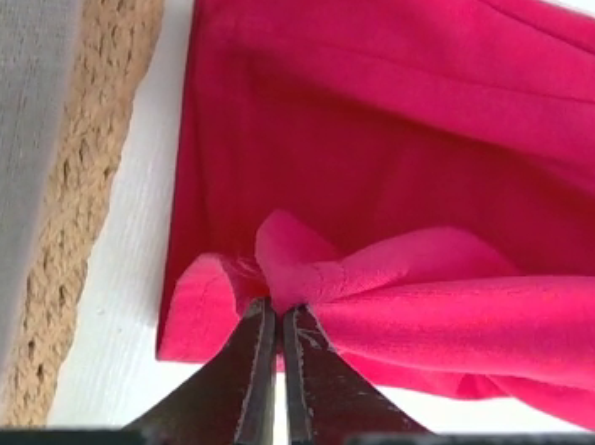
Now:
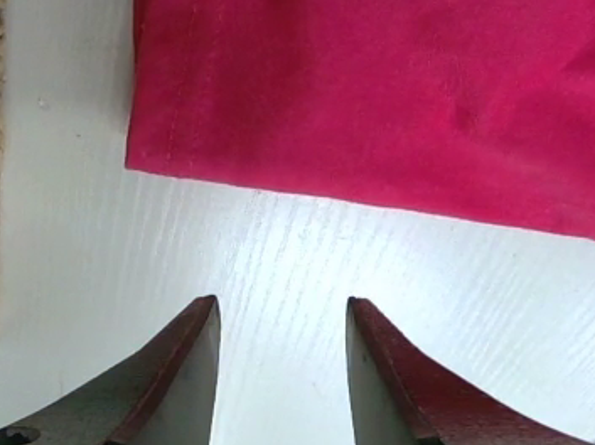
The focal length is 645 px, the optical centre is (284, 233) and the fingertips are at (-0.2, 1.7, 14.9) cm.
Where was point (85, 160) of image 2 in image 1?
[122, 344]
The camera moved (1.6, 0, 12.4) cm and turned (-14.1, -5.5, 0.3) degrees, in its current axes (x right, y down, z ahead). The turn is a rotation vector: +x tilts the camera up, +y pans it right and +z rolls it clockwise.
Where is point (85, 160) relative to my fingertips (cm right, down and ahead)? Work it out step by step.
In image 1: (122, 344)
Lens distortion: small
Corrected for the turn = (122, 344) rotated by (14.1, 5.5, -0.3) degrees = (188, 184)
Shift in x = 188 - 85 = 103 px
Pixels from centre = 188 - 284 = -96 px
Depth = (focal length * move right - pixels from centre * move ahead) / shift = (645 * 1.6 - (-96) * 12.4) / 103 = (1032 - (-1190.4)) / 103 = 2222.4 / 103 = 21.6 cm
Right of the camera = (x - centre x) * depth / focal length = (85 - 284) * 21.6 / 645 = -6.7 cm
Down from the camera = (y - centre y) * depth / focal length = (160 - 233) * 21.6 / 645 = -2.4 cm
From the fingertips = (right, down, depth) - fingertips = (-6.7, -2.4, 21.6) - (-0.2, 1.7, 14.9) = (-6.5, -4.1, 6.7) cm
Between the fingers? no
